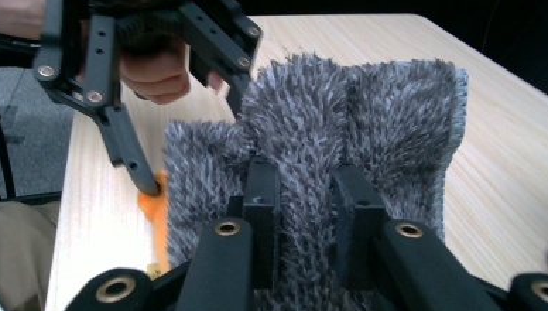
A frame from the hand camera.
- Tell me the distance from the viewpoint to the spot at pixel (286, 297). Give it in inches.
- 3.4 in.
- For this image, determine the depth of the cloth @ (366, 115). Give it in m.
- 0.093 m.
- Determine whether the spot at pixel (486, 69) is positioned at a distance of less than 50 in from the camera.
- Yes.
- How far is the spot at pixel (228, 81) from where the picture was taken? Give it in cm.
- 16.7 cm.
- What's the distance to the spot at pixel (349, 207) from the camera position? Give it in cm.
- 7.6 cm.
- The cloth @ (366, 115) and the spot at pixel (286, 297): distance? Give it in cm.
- 5.8 cm.
